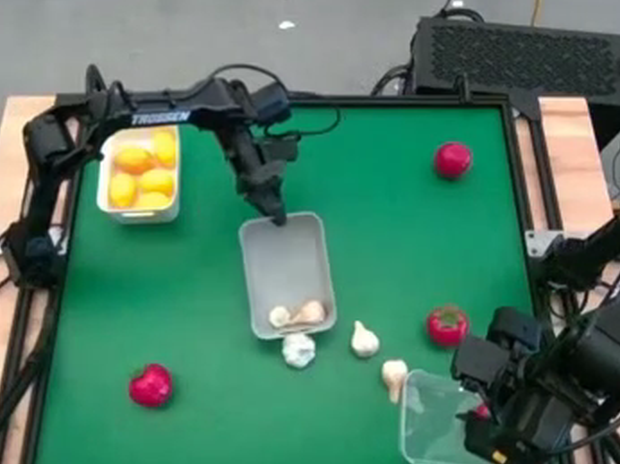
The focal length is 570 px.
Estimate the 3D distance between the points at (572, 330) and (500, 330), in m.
0.172
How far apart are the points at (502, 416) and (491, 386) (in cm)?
5.5
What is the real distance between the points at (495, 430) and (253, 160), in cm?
50.8
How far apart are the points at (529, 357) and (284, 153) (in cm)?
47.1
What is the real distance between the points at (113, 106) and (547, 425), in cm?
61.5
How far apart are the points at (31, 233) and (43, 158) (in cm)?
20.2
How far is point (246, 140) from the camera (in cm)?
91.8
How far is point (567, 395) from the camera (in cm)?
55.5
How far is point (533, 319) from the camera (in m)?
0.725
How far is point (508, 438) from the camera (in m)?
0.563
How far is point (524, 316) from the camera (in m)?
0.723
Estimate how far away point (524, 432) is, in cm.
55.1
